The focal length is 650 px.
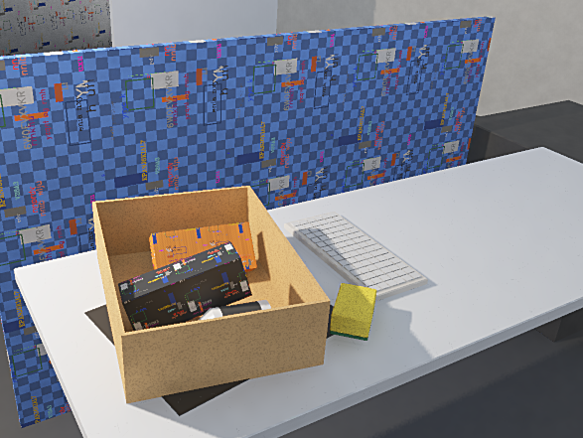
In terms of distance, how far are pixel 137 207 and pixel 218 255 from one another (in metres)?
0.259

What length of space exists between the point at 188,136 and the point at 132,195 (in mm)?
195

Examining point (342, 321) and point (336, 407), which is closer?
point (336, 407)

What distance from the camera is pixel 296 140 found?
1763mm

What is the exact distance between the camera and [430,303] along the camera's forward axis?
3.852 feet

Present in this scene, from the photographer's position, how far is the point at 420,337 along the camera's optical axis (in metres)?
1.086

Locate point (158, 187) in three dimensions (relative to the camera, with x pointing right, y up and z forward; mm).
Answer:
(-327, 78, 1594)

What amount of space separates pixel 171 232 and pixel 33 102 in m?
0.461

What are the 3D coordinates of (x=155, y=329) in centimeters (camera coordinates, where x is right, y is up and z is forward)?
(-18.2, -14.8, 87.0)

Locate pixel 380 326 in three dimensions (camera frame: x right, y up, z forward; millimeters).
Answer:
(151, -181, 1105)

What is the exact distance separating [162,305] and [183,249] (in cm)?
17.4

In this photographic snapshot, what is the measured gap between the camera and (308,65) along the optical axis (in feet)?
5.500

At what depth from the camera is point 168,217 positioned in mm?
1243

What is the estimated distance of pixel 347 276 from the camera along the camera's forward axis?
121.3 cm

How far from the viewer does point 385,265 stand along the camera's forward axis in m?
1.248

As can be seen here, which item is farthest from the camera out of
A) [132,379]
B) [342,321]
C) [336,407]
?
[342,321]

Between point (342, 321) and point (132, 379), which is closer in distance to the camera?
point (132, 379)

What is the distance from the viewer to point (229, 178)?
1.698 m

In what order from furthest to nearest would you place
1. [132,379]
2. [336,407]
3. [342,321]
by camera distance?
[342,321] → [336,407] → [132,379]

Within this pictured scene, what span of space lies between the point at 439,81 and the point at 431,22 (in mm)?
190

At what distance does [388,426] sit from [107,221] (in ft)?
3.301

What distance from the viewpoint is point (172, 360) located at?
0.902m
